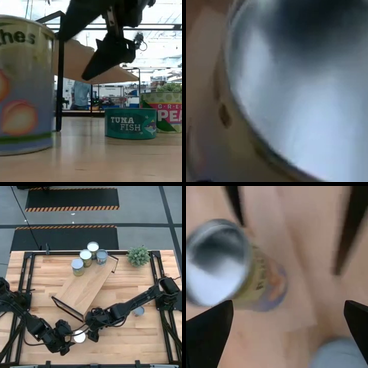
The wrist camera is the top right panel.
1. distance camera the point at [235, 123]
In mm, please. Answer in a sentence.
Along the camera's viewing axis, the point at [235, 123] is 106 millimeters out.
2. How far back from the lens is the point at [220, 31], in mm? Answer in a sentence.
Seen from the camera, the point at [220, 31] lies at a depth of 216 millimeters.
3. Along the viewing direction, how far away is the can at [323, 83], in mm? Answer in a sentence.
Measured from the camera, the can at [323, 83] is 108 millimeters away.
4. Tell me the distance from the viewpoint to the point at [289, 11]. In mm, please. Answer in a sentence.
Relative to the camera, the point at [289, 11] sits at a depth of 115 millimeters.
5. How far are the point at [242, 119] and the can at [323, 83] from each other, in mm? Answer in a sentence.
In the real scene, the point at [242, 119] and the can at [323, 83] are separated by 25 millimeters, point to point.
